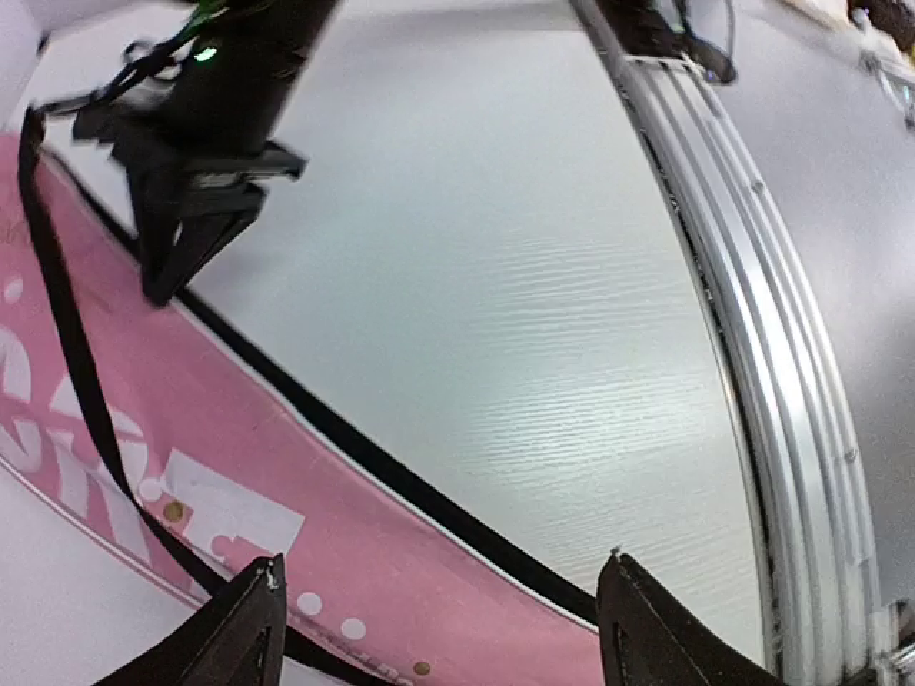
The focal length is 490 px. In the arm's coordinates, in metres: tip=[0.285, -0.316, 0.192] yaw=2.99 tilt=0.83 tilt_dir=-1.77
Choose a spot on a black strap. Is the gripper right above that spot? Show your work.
Black strap: at (303, 649)
Spot straight below the gripper: (428, 547)
Gap right in the picture ≈ -0.072 m
Gap up in the picture ≈ -0.066 m
Picture right, in the arm's axes = (cos(yaw), sin(yaw)) = (cos(2.99), sin(2.99)) = (-0.989, 0.151)
Picture up, in the arm's axes = (-sin(yaw), cos(yaw)) = (-0.151, -0.989)
Move = gap right × picture right + gap up × picture up = -0.072 × (-0.989, 0.151) + (-0.066) × (-0.151, -0.989) = (0.081, 0.054) m
New position = tip + move = (0.285, -0.316) + (0.081, 0.054) = (0.366, -0.262) m
Length of the move = √(0.081² + 0.054²) = 0.097 m
Lined up (within 0.02 m)? 0.097 ≥ 0.02, so no
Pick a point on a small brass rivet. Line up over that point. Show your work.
Small brass rivet: at (173, 510)
Spot straight below the gripper: (428, 547)
Gap right in the picture ≈ -0.155 m
Gap up in the picture ≈ 0.011 m
Picture right, in the arm's axes = (cos(yaw), sin(yaw)) = (cos(2.99), sin(2.99)) = (-0.989, 0.151)
Picture up, in the arm's axes = (-sin(yaw), cos(yaw)) = (-0.151, -0.989)
Move = gap right × picture right + gap up × picture up = -0.155 × (-0.989, 0.151) + 0.011 × (-0.151, -0.989) = (0.152, -0.034) m
New position = tip + move = (0.285, -0.316) + (0.152, -0.034) = (0.437, -0.350) m
Length of the move = √(0.152² + (-0.034)²) = 0.156 m
Lined up before the move (within 0.02 m)? 0.156 ≥ 0.02, so no
